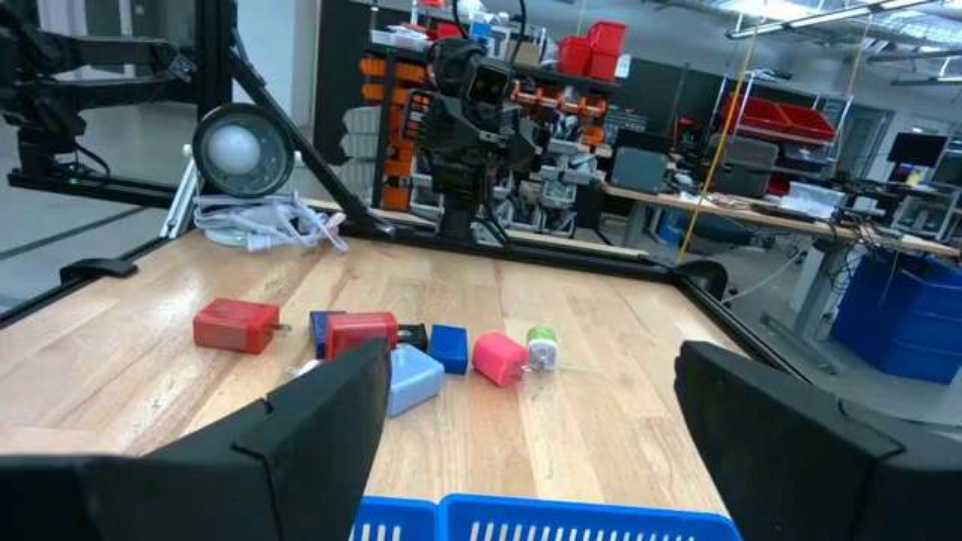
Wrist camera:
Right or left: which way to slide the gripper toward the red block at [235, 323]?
left
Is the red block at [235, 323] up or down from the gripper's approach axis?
down
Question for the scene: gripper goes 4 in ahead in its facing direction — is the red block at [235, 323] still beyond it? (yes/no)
yes
